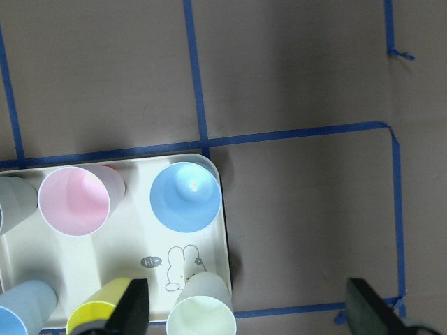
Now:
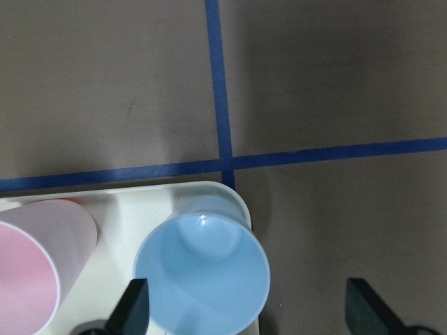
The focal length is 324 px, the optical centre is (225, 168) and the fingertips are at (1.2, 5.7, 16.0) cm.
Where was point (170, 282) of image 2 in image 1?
[170, 210]
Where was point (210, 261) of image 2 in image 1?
[194, 204]
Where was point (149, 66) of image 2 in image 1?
[156, 84]
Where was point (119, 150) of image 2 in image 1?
[138, 135]
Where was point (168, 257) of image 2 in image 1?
[168, 197]
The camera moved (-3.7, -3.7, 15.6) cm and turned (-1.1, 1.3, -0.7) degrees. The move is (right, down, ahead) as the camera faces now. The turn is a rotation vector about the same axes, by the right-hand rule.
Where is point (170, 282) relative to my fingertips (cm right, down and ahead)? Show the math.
In image 1: (170, 210)
Lens distortion: small
Corrected for the turn = (170, 210) rotated by (1.1, -1.3, 0.7) degrees = (162, 203)
Parallax in y = 203 − 282 = -79 px
Pixels from centre = 203 − 168 = 35 px
Depth = (focal length × move down − pixels from centre × move ahead) ÷ parallax = (324 × (-3.7) − 35 × 15.6) ÷ (-79) = (-1198.8 − 546) ÷ (-79) = -1744.8 ÷ (-79) = 22.1 cm
Right of the camera = (x − centre x) × depth ÷ focal length = (170 − 225) × 22.1 ÷ 324 = -3.8 cm
Down from the camera = (y − centre y) × depth ÷ focal length = (282 − 168) × 22.1 ÷ 324 = 7.8 cm
Offset = (right, down, depth) − fingertips = (-3.8, 7.8, 22.1) − (1.2, 5.7, 16.0) = (-5.0, 2.1, 6.1) cm
Is that point where the fingertips would close? no
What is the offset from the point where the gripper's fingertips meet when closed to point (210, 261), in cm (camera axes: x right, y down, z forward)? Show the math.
In image 1: (194, 204)
Lens distortion: small
Corrected for the turn = (194, 204) rotated by (1.1, -1.3, 0.7) degrees = (186, 197)
Parallax in y = 197 − 261 = -64 px
Pixels from centre = 197 − 168 = 29 px
Depth = (focal length × move down − pixels from centre × move ahead) ÷ parallax = (324 × (-3.7) − 29 × 15.6) ÷ (-64) = (-1198.8 − 452.4) ÷ (-64) = -1651.2 ÷ (-64) = 25.8 cm
Right of the camera = (x − centre x) × depth ÷ focal length = (210 − 225) × 25.8 ÷ 324 = -1.2 cm
Down from the camera = (y − centre y) × depth ÷ focal length = (261 − 168) × 25.8 ÷ 324 = 7.4 cm
Offset = (right, down, depth) − fingertips = (-1.2, 7.4, 25.8) − (1.2, 5.7, 16.0) = (-2.4, 1.7, 9.8) cm
Is that point where the fingertips would close? no
